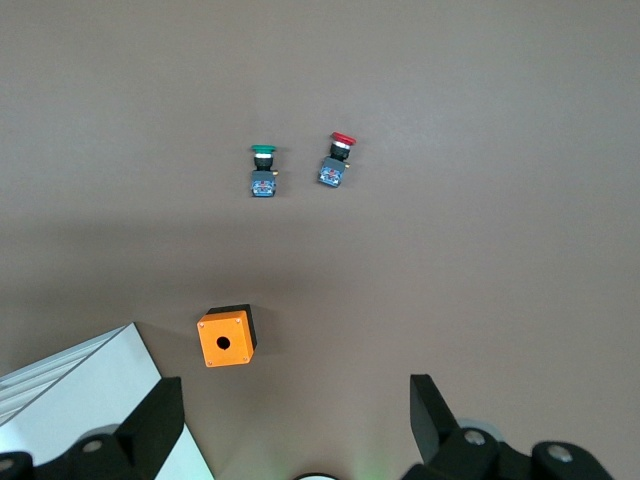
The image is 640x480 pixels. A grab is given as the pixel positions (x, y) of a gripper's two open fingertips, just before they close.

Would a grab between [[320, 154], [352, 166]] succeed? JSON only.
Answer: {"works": true}

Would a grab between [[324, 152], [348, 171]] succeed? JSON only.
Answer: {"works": true}

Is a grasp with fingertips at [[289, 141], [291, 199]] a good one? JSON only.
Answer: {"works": false, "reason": "misses"}

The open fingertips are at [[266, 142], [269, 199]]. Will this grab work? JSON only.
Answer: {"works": true}

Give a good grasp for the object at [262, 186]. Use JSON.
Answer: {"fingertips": [[247, 170], [283, 171]]}

